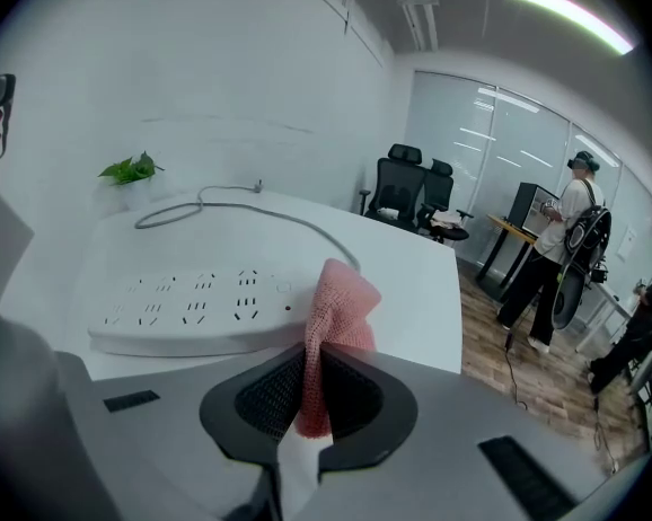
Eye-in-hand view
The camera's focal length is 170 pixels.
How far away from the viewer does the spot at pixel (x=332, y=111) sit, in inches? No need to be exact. 43 inches.
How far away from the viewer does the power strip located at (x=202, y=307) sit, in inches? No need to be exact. 5 inches.
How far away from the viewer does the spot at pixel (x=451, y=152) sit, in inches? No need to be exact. 70 inches.
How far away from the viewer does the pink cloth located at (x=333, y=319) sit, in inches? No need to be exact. 4 inches.
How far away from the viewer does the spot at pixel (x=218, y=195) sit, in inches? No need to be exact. 21 inches.
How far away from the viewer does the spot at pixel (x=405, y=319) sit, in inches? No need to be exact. 7 inches.
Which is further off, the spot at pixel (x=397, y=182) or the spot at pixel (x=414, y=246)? The spot at pixel (x=397, y=182).
